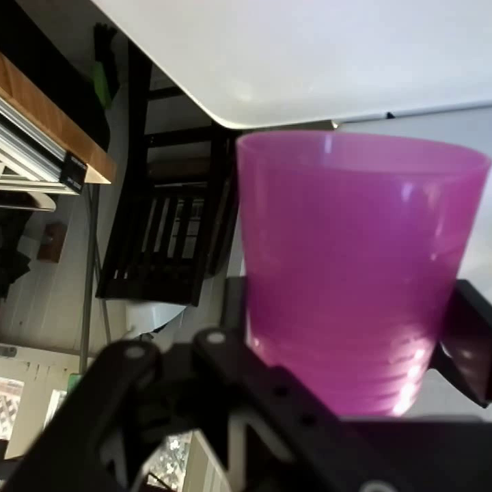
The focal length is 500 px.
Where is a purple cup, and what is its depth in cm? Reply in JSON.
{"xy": [359, 200], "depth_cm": 11.7}
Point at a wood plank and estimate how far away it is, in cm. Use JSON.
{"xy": [48, 118], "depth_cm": 51.4}
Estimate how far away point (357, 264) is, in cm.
12.5
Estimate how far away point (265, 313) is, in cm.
14.6
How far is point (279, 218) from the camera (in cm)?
12.9
